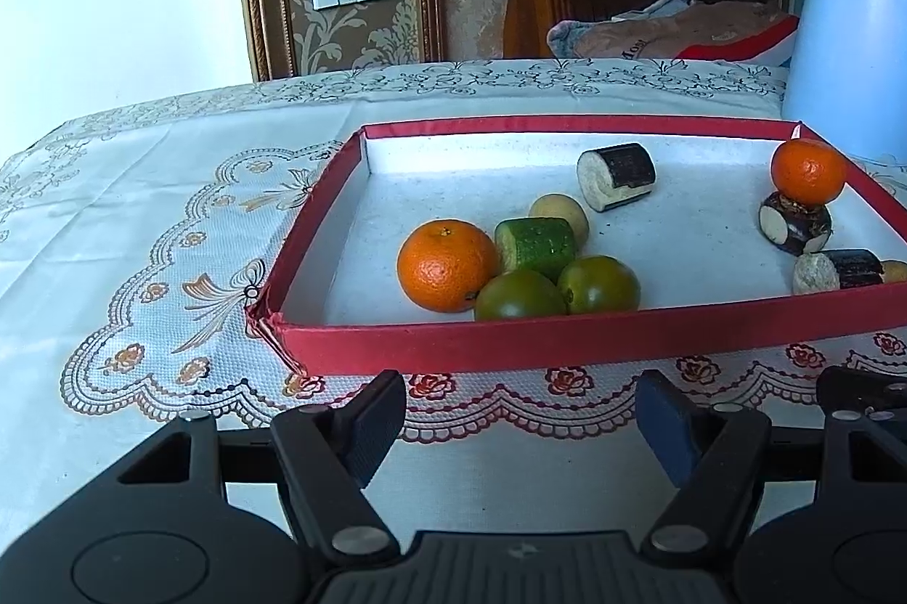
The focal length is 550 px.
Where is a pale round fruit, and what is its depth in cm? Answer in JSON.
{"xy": [562, 210], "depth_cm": 27.1}
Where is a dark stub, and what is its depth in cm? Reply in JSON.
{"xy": [618, 176], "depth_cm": 29.5}
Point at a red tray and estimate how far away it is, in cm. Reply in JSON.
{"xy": [600, 341], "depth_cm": 20.1}
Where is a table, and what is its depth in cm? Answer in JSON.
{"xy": [127, 218], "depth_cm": 31.7}
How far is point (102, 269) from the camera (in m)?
0.265
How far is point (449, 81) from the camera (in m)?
0.556
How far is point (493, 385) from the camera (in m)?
0.207
